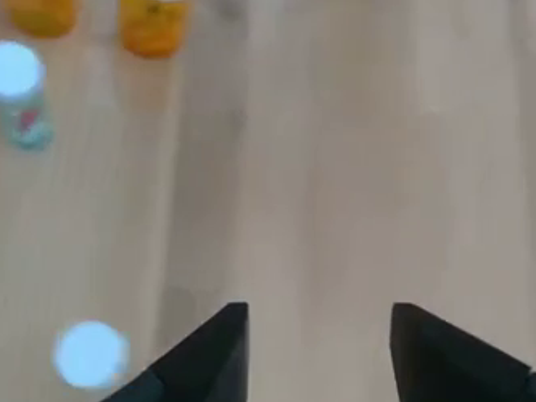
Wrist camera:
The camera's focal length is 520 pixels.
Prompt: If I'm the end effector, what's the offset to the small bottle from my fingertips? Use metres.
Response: left: 0.082 metres / down: 0.057 metres / forward: 0.082 metres

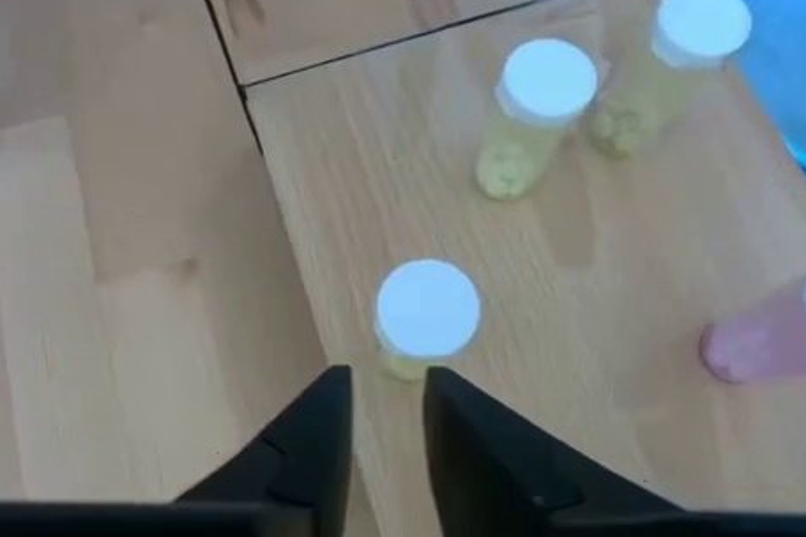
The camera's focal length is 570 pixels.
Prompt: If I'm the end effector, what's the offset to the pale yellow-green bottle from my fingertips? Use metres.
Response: right: 0.013 metres / up: 0.001 metres / forward: 0.040 metres

